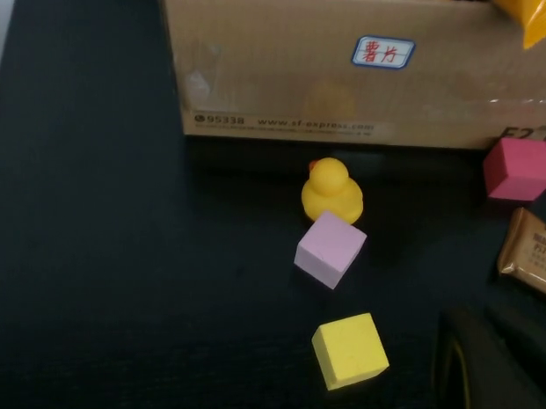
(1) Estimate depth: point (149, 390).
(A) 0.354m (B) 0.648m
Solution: A
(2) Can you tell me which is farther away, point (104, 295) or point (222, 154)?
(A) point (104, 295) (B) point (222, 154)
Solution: B
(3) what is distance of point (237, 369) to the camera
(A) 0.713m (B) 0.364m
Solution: B
